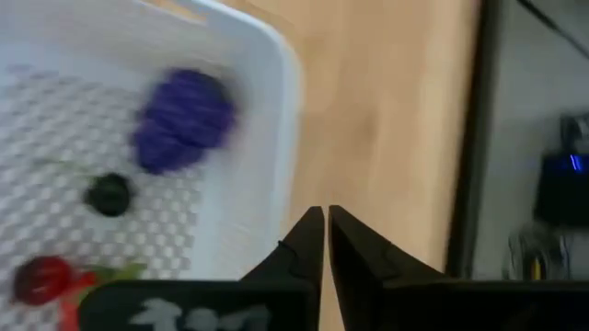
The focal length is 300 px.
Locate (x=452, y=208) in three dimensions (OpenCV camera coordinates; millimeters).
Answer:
(160, 42, 304)

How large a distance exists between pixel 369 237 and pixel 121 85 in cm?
16.8

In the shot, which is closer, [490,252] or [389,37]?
[389,37]

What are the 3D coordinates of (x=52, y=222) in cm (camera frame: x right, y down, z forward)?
(-13.0, 3.0, 15.8)

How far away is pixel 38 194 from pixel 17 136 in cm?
3.1

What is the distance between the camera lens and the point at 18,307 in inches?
5.98

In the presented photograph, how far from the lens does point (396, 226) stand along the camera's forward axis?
0.27m

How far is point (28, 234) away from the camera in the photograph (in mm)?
154

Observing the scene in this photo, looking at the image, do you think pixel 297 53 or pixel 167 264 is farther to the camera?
pixel 297 53

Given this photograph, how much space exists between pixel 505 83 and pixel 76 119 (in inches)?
16.22

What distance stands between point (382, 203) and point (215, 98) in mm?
173

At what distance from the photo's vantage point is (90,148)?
0.546 feet

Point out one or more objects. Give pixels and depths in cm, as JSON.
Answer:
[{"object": "small dark ball", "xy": [109, 195], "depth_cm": 16.8}]

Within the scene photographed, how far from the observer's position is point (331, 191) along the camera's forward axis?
0.793ft

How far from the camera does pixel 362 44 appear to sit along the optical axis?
0.26 metres

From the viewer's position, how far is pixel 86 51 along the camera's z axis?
0.515 ft

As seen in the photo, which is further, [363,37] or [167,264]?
[363,37]

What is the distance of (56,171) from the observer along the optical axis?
159mm
